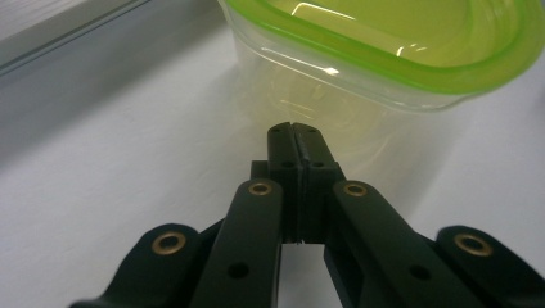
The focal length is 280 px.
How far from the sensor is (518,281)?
50 mm

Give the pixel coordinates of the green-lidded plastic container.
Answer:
[386, 58]

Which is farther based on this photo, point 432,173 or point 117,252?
point 432,173

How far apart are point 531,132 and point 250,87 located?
6.00 inches

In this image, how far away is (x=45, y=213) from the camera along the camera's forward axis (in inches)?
4.02

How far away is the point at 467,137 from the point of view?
0.142 meters

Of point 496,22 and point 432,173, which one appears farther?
point 496,22

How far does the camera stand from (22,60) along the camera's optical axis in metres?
0.123

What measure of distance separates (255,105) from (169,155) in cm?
4.5

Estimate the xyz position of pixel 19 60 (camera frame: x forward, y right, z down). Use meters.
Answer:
(0.122, -0.112, -0.041)

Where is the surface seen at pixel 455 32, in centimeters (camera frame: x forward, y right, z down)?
(17.5, 11.6, -7.7)

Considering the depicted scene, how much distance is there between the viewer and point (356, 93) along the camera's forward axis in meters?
0.136

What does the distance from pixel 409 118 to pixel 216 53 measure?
0.104m

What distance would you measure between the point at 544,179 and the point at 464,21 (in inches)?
4.25

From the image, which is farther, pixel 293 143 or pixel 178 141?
pixel 178 141

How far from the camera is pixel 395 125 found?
0.139 meters

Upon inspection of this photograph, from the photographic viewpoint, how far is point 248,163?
0.396 feet

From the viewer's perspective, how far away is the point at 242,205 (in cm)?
6.9
